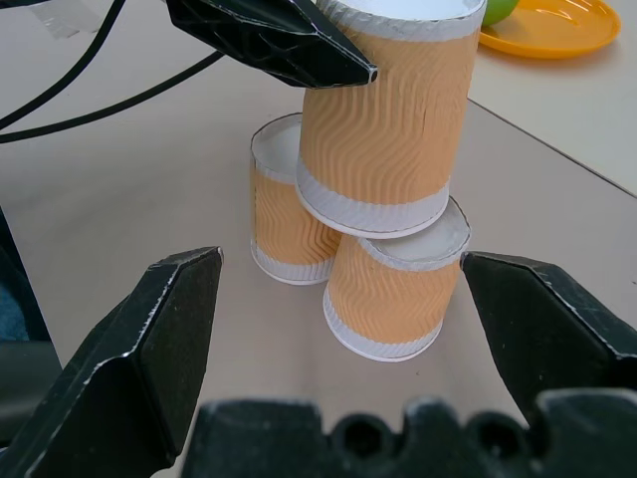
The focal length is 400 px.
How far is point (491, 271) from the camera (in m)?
0.090
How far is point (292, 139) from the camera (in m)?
0.206
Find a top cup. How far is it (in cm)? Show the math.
Position in the image: (379, 141)
Edges: (304, 103), (460, 123)
Span in pixels = sqrt((460 - 304)**2 + (123 - 103)**2) = 157 px
Actual span ~ 5.8 cm
Depth = focal length * actual span / span in pixels = 400 * 5.8 / 157 = 14.8 cm
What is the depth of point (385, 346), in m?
0.207
